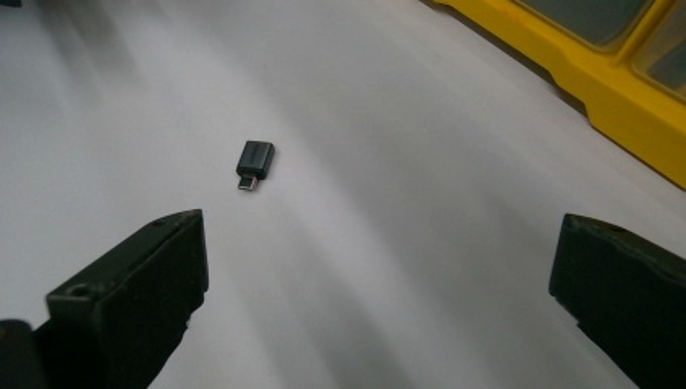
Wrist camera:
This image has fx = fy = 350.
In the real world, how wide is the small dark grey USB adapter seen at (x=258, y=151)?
1.4 cm or so.
